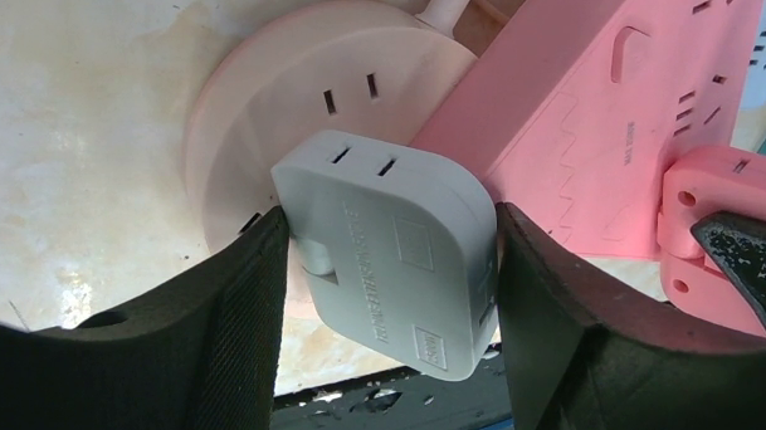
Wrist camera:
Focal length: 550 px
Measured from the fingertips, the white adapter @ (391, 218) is 3.3cm away.
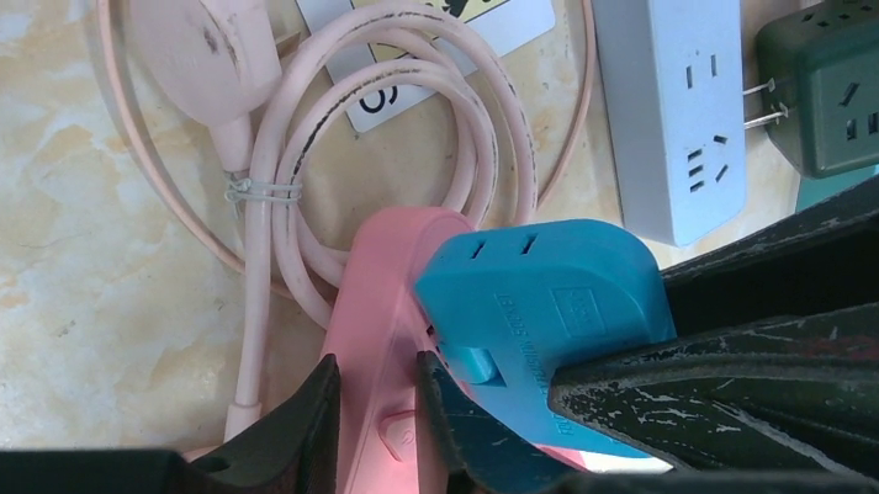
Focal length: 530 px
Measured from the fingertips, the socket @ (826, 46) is 20.3cm away.
